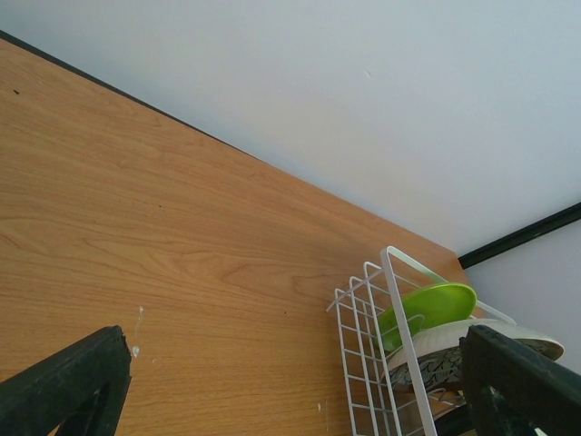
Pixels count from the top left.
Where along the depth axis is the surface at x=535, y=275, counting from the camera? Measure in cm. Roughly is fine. 90
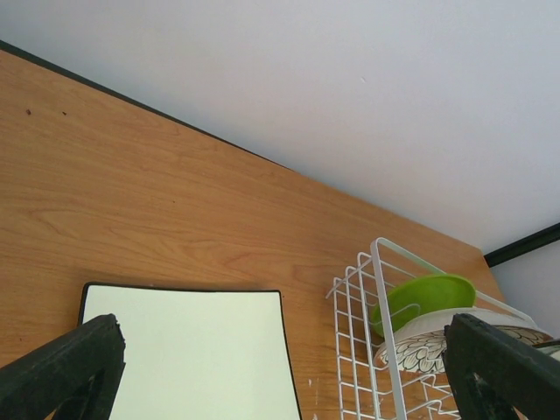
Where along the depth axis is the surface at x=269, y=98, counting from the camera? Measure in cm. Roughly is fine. 50
